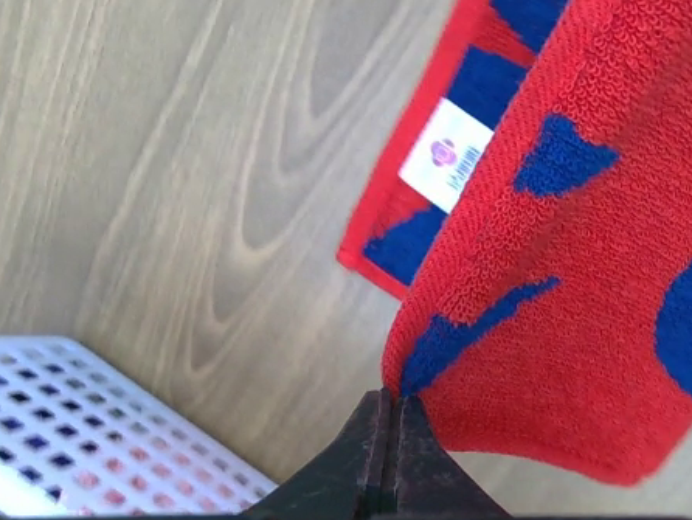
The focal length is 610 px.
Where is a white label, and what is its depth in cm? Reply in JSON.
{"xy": [447, 151], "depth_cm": 20.0}
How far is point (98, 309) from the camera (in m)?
0.266
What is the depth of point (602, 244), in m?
0.154
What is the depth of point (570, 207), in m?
0.142
